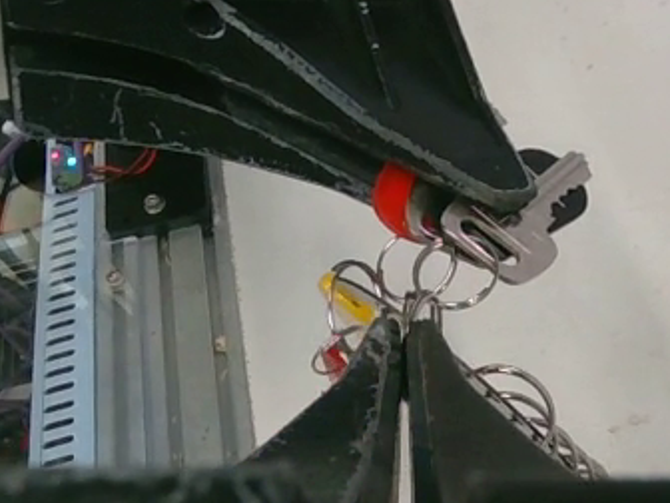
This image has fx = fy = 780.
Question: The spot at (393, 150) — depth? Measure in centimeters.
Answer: It's roughly 16.9 cm from the lens.

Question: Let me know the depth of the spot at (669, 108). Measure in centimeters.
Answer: That's 51.1 cm.

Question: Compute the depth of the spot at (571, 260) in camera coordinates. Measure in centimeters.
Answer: Maybe 46.0 cm.

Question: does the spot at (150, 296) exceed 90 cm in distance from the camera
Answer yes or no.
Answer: no

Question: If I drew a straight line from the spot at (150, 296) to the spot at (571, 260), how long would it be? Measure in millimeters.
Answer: My estimate is 264 mm.

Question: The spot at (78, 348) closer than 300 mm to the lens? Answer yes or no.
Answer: no

